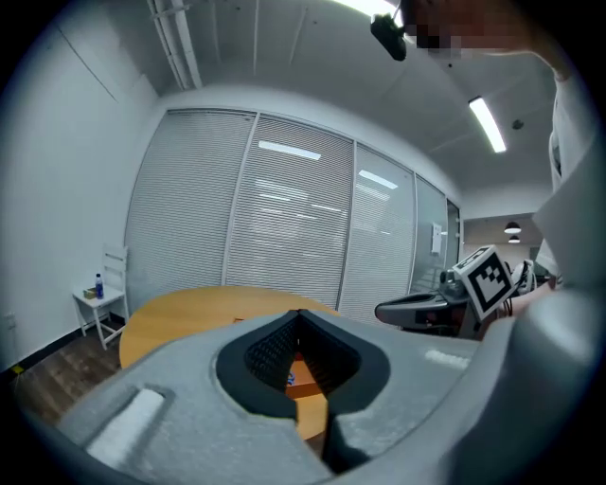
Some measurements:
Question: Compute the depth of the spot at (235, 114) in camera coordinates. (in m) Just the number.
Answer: 1.124

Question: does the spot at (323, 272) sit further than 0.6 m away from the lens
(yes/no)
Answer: yes

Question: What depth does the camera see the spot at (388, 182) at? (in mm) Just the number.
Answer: 1593

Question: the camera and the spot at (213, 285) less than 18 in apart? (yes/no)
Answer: no

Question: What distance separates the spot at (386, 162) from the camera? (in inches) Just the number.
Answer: 63.0

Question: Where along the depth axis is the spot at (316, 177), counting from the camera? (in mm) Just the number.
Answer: 1333

